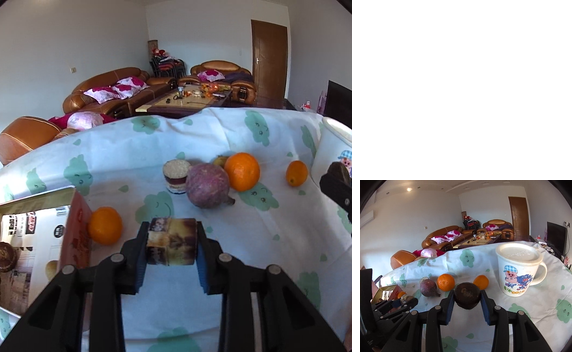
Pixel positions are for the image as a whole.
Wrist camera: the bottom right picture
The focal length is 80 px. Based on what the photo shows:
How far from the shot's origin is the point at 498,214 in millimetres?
3023

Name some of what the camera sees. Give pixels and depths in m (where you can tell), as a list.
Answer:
- mug [517,272]: 0.113 m
- cloth [532,312]
- dark round fruit [467,298]: 0.101 m

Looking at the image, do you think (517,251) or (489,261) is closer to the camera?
(517,251)

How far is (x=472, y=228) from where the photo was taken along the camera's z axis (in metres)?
3.54

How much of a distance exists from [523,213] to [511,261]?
14.450 ft

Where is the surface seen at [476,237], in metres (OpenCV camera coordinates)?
(0.251, -0.846, 1.883)

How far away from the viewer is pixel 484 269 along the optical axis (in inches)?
9.45

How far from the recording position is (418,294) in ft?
0.73

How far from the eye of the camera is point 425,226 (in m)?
2.27

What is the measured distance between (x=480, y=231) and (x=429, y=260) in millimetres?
3360

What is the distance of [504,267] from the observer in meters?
0.13

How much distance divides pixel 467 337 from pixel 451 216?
4132 millimetres

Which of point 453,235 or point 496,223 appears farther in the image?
point 496,223

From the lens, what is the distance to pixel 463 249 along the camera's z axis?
0.27 metres

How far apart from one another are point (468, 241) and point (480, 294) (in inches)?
71.72

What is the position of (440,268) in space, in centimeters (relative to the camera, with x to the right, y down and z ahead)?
(-8.4, -0.9, 25.3)

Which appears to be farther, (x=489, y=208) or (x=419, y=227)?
(x=489, y=208)

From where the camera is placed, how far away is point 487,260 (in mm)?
240
